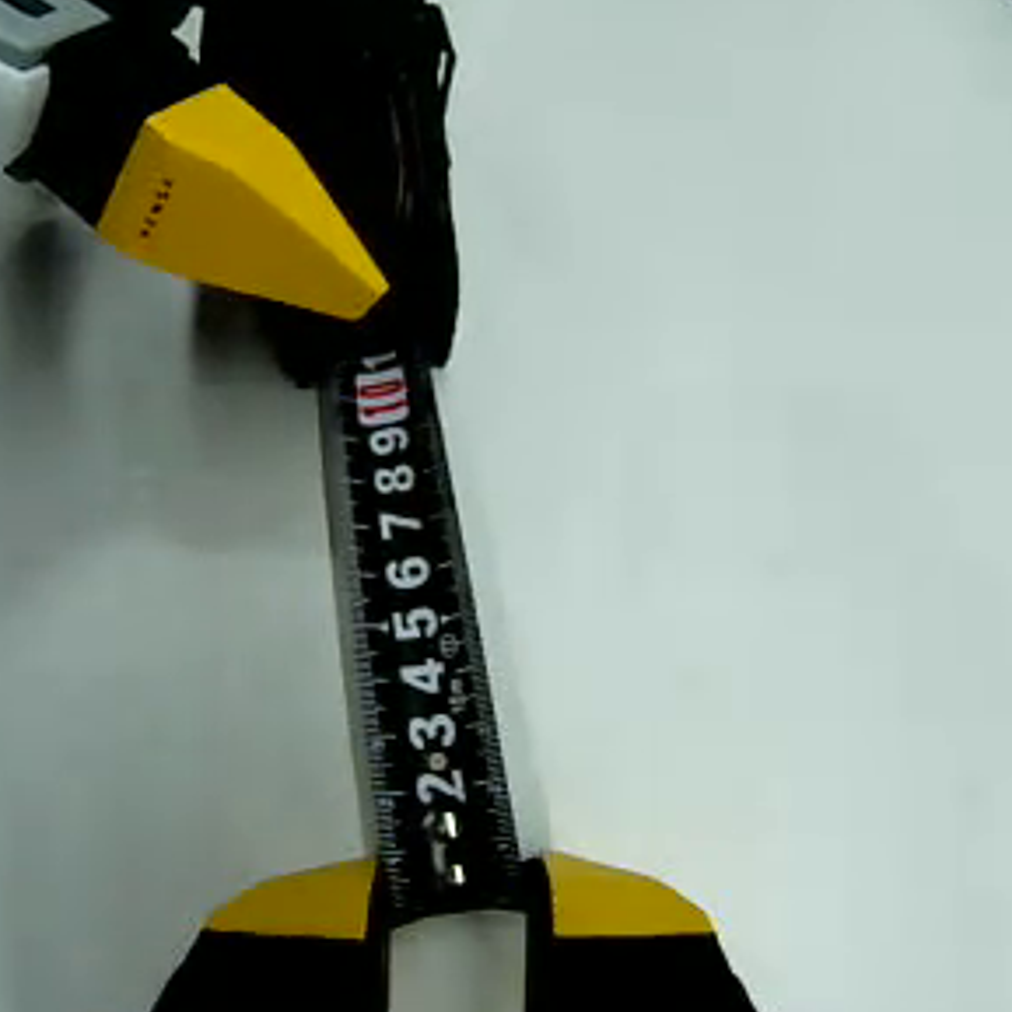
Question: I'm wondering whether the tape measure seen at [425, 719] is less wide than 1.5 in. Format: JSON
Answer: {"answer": true}

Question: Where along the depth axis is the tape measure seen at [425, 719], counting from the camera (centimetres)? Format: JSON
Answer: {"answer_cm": 11.8}

